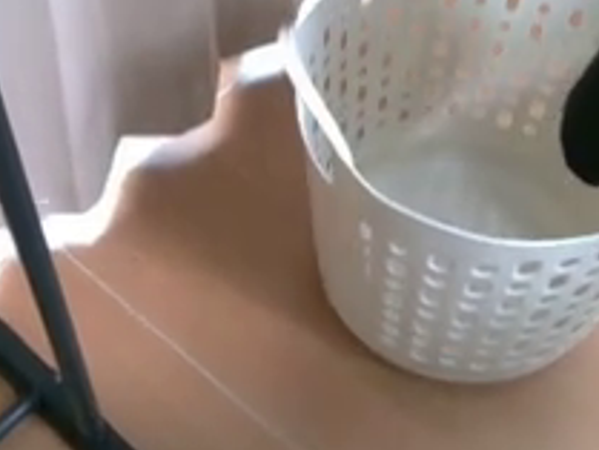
What's the distance between the point at (348,78) and the point at (448,319)? I need it in cm.
=> 29.6
What's the distance between the point at (190,359) and the point at (230,87)? I need it in cm.
=> 41.9
What's the distance between the point at (10,270) and the point at (139,365)? I need it in cm.
=> 20.1
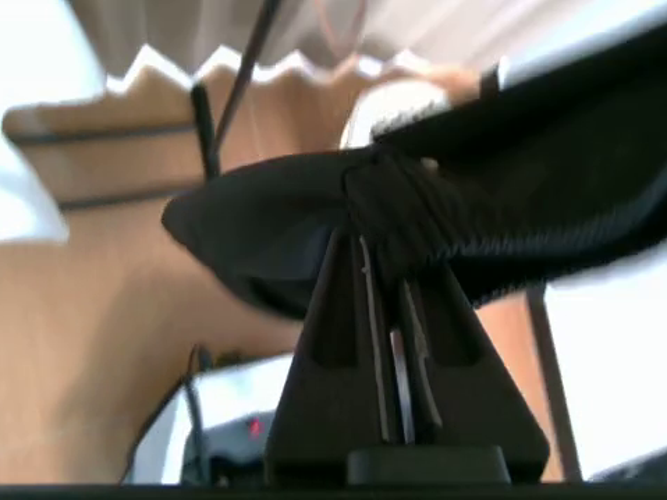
What's the distance between the point at (21,121) and the point at (158,266)? I need it in cm.
=> 45.0
What's the distance between the point at (405,34) and the point at (112,404)? I need it in cm.
=> 120.8
What's the distance between the point at (32,382) and the point at (229,465)? I need it in cm.
=> 49.1
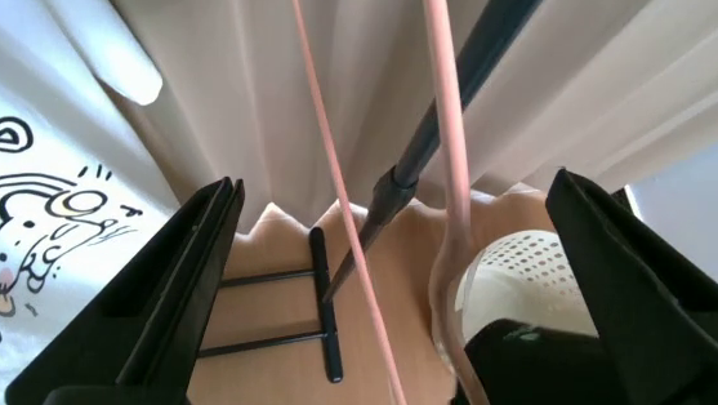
What's the distance between the point at (397,239) and the point at (181,99)? I need it in cm.
=> 83.4
What's the distance between the point at (148,178) and the point at (159,156)? I need it in cm.
=> 13.4
What's the distance between the point at (695,172) and the point at (254,289)? I need it in cm.
=> 119.9
